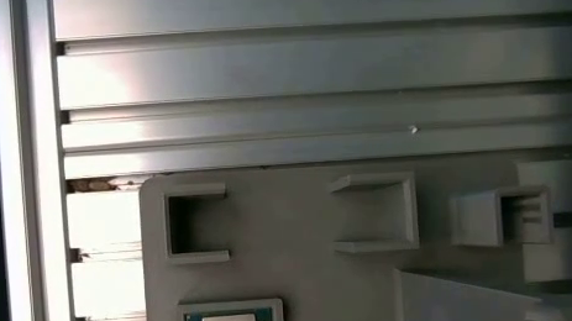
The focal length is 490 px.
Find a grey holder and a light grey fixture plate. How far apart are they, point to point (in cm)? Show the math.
Grey holder: at (389, 194), depth ≈ 26.0 cm
Light grey fixture plate: at (279, 219), depth ≈ 27.7 cm
Offset across the image ≈ 5.8 cm
Depth offset = 27.7 - 26.0 = 1.7 cm
Total distance = sqrt(offset across the image^2 + depth offset^2) = sqrt(5.8^2 + 1.7^2) = 6.0 cm
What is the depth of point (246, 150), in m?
0.282
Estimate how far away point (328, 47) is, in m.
0.282
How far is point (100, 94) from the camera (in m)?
0.281
